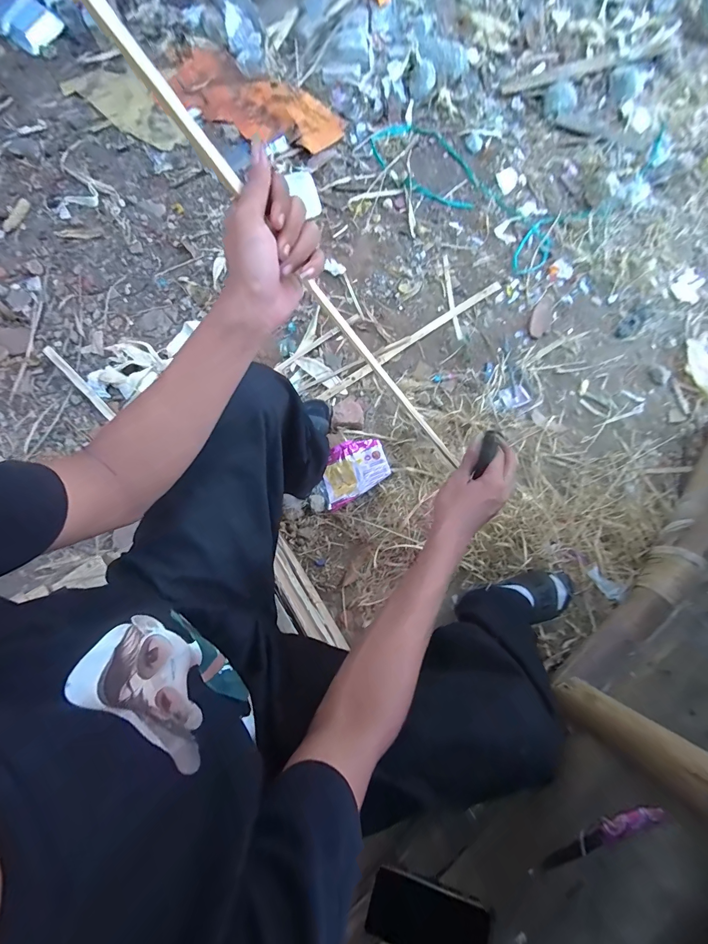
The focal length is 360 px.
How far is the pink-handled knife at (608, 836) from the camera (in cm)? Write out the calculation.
Edge pixels: (541, 864), (663, 810)
Actual span across the line of sight ≈ 19.4 cm
Apparent span = √((663 - 541)² + (864 - 810)²) = 133 px
Depth = focal length × actual span / apparent span = 360 × 19.4 / 133 = 52.5 cm
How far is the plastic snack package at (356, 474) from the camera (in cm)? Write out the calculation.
Edge pixels: (322, 484), (384, 453)
Actual span across the line of sight ≈ 18.2 cm
Apparent span = √((384 - 322)² + (484 - 453)²) = 69 px
Depth = focal length × actual span / apparent span = 360 × 18.2 / 69 = 95.0 cm
